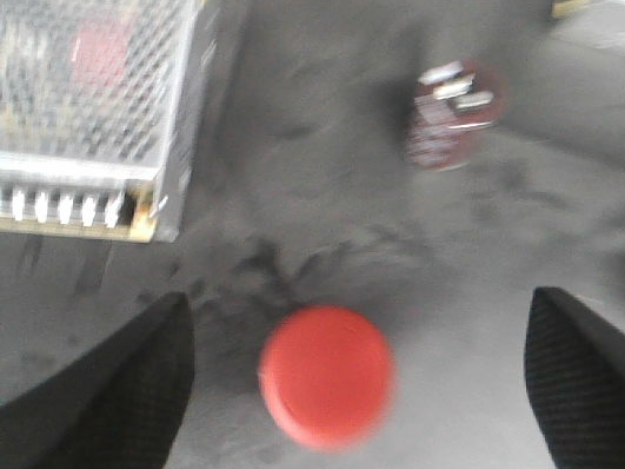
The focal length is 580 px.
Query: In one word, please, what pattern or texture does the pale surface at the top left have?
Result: Mesh
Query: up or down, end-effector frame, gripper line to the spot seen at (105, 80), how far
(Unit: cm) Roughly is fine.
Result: 2 up
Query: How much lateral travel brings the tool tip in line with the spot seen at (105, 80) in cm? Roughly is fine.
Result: 11 to the left
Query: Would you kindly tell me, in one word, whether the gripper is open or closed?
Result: Open
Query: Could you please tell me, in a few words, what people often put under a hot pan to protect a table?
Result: A trivet or heatproof mat
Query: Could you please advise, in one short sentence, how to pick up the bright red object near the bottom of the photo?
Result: Centre the gripper over it and close gently around its sides.
